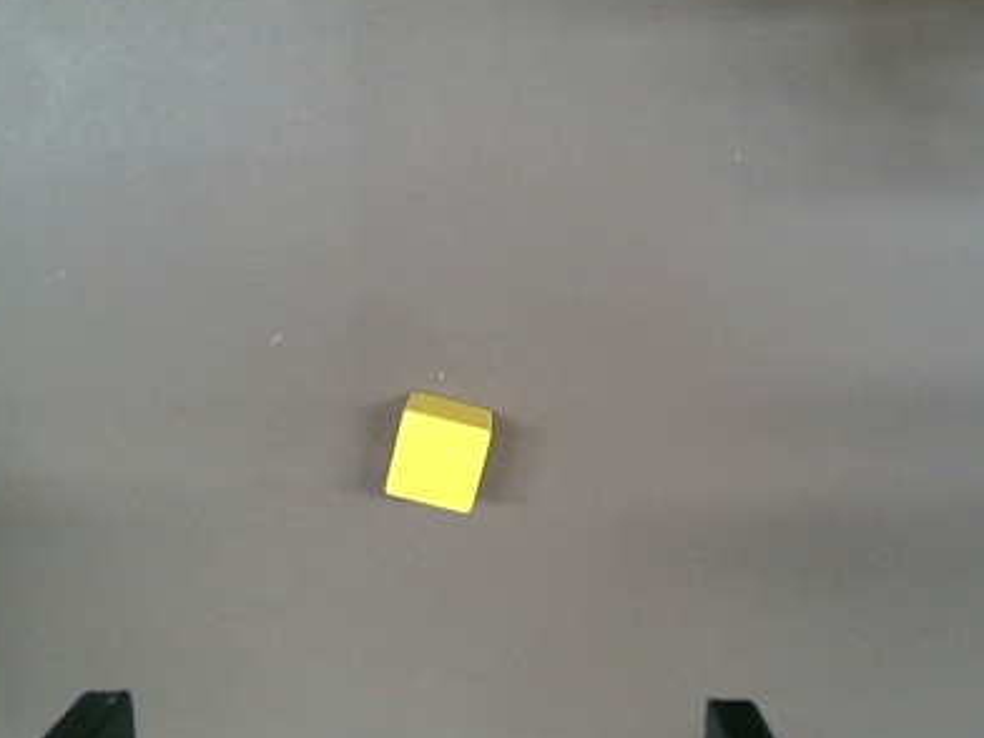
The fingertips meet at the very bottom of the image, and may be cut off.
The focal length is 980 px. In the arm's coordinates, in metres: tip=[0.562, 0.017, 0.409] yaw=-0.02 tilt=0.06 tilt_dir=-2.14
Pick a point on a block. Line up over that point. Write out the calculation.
Block: pixel (438, 455)
Going straight down, the gripper lands at: (488, 357)
Gap right in the image ~ -0.028 m
Gap up in the image ~ -0.048 m
Image right, in the arm's axes = (cos(yaw), sin(yaw)) = (cos(-0.02), sin(-0.02)) = (1.000, -0.020)
Image up, in the arm's axes = (-sin(yaw), cos(yaw)) = (0.020, 1.000)
Move = gap right * image right + gap up * image up = -0.028 * (1.000, -0.020) + (-0.048) * (0.020, 1.000) = (-0.029, -0.047) m
New position = tip + move = (0.562, 0.017) + (-0.029, -0.047) = (0.533, -0.030) m
Distance to move = sqrt((-0.029)**2 + (-0.047)**2) = 0.055 m
Lined up before the move (within 0.02 m)? 0.055 >= 0.02, so no
